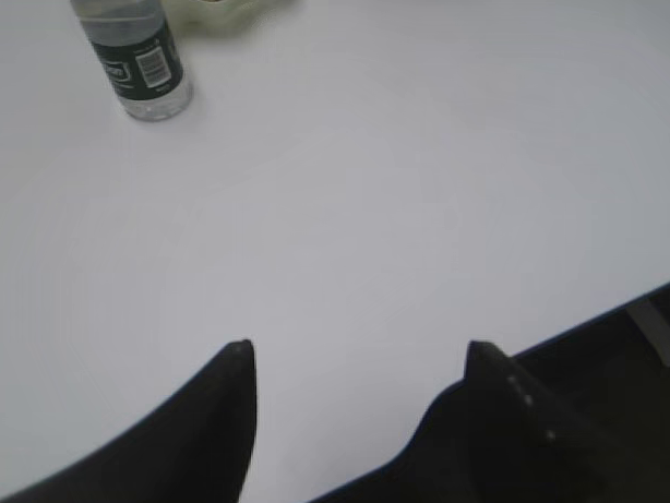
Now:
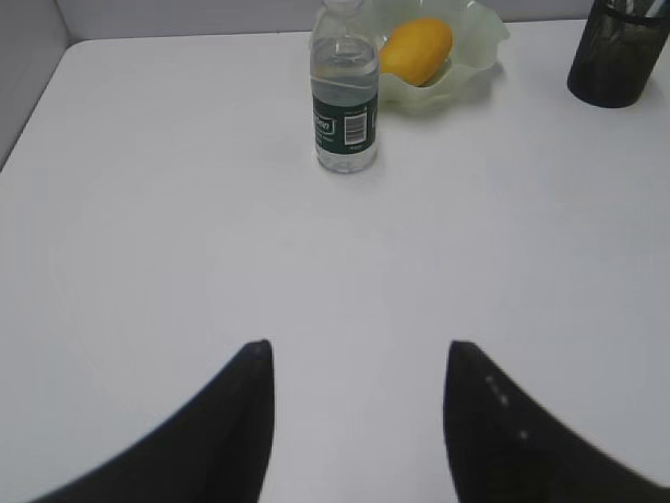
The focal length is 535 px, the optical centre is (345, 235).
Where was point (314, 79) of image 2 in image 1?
[83, 19]
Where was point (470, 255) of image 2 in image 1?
[318, 177]
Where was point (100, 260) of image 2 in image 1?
out of view
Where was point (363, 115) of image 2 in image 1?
[158, 49]
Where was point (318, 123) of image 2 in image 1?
[108, 71]
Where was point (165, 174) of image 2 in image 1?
out of view
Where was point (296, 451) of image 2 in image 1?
hidden
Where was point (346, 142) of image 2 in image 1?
[149, 85]
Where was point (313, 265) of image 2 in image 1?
[154, 234]
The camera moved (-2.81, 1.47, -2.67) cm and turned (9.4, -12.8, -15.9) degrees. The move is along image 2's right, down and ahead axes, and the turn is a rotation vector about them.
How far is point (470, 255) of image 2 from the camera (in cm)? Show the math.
Match in image 1: (318, 177)
Lens distortion: small
With the camera's turn undone = (318, 177) rotated by (-9.4, 12.8, 15.9) degrees = (442, 276)
Shift in x = 442 - 470 = -28 px
Pixels from centre = 442 - 345 = 97 px
Depth = (focal length · move right - pixels from centre · move ahead) / shift = (535 · (-2.81) - 97 · (-2.67)) / (-28) = (-1503.35 - (-258.99)) / (-28) = -1244.36 / (-28) = 44.4 cm
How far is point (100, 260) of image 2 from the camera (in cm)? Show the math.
Match in image 1: out of view, so can't triangulate
Depth ≈ 44.6 cm
